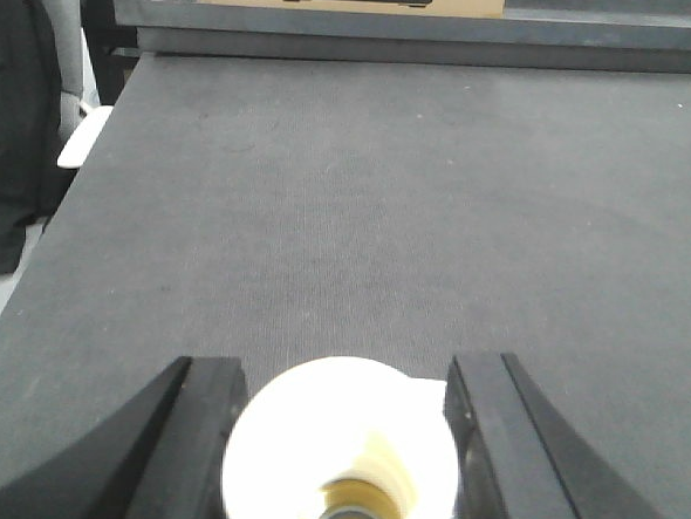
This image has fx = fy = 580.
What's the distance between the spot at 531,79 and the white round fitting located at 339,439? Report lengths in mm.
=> 867 millimeters
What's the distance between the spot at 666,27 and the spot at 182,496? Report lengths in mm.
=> 1042 millimeters
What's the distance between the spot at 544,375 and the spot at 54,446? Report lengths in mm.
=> 361 millimeters
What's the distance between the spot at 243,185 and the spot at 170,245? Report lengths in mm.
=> 119 millimeters
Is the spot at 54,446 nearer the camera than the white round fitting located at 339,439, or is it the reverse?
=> the white round fitting located at 339,439
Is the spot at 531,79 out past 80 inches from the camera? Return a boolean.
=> false
